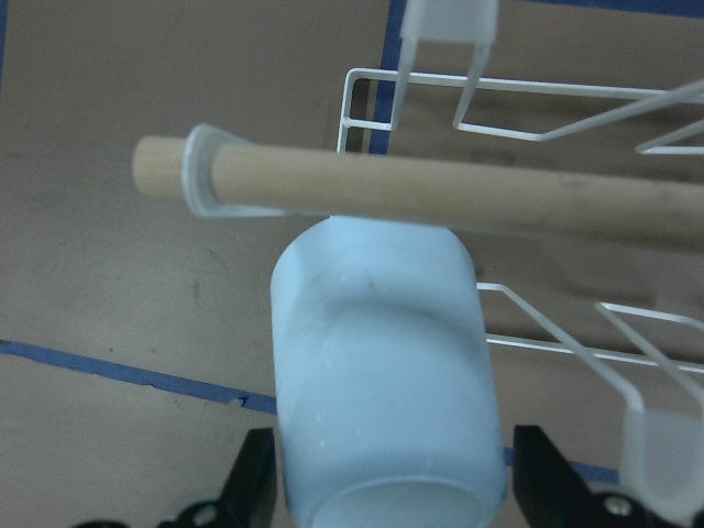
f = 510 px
- camera range to pixel (475, 185) (inches): 3.8
- far object pixel (103, 397) vs pixel (463, 223): pixel (103, 397)
- camera range to pixel (221, 460) (inches): 12.0
- depth of pixel (107, 321) (inches): 12.1
- more remote of pixel (94, 360) and pixel (405, 490): pixel (94, 360)
- range pixel (107, 321) to pixel (221, 460) (inches): 4.2
- pixel (94, 360) to pixel (475, 185) dist (inches): 11.5
- distance from pixel (405, 490) to pixel (463, 223) (inches): 2.4
